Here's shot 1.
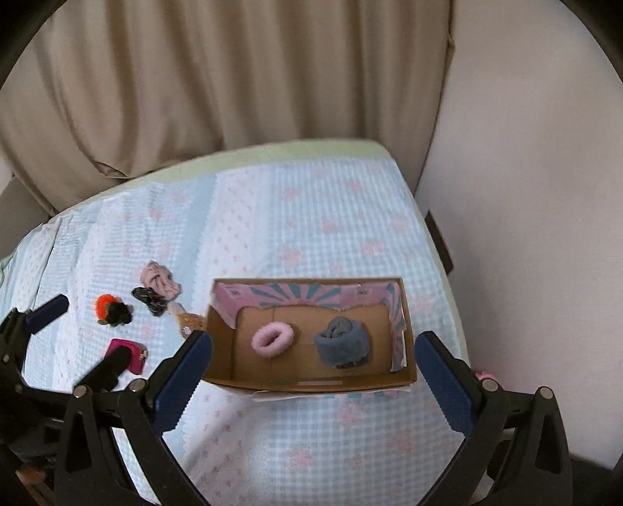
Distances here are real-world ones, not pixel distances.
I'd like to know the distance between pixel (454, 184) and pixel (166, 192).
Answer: Approximately 0.920 m.
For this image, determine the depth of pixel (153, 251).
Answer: Approximately 0.543 m.
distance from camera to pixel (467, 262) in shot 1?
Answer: Approximately 0.603 m.
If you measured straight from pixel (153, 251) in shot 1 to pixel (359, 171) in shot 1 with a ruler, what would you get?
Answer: Approximately 0.618 m.
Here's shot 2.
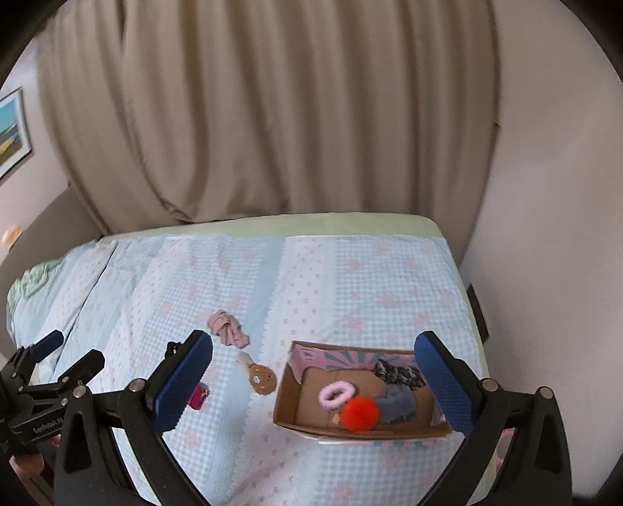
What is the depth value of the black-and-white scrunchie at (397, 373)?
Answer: Approximately 0.427 m.
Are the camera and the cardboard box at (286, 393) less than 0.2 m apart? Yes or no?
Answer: No.
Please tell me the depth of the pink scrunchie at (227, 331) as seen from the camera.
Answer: Approximately 0.570 m.
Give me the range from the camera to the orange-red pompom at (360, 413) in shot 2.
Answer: Approximately 0.371 m.
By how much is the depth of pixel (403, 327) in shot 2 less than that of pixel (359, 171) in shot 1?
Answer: 0.100 m.
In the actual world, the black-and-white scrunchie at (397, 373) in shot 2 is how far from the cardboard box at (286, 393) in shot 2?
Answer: Approximately 0.223 m.
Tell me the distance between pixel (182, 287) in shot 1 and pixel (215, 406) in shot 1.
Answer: Approximately 0.273 m.
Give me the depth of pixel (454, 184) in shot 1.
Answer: Approximately 0.610 m.
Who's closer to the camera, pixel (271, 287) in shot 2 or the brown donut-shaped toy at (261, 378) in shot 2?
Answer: The brown donut-shaped toy at (261, 378) in shot 2.
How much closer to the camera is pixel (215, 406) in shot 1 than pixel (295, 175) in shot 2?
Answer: 0.482 m.
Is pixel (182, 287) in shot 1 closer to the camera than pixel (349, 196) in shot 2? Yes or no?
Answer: Yes.
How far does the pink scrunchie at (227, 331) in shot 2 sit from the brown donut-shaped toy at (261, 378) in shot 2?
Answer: Approximately 0.166 m.
